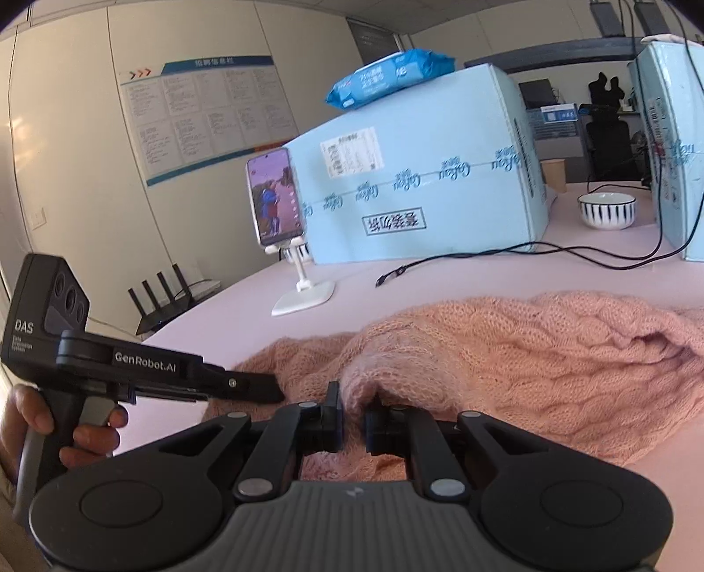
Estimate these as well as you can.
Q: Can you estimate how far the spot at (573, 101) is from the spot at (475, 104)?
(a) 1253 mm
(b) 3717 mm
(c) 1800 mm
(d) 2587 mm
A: (b)
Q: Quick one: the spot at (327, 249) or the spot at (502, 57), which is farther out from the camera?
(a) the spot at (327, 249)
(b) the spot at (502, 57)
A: (a)
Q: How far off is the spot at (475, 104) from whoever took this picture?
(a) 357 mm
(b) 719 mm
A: (a)
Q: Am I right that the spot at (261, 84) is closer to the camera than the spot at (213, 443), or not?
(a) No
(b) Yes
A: (a)
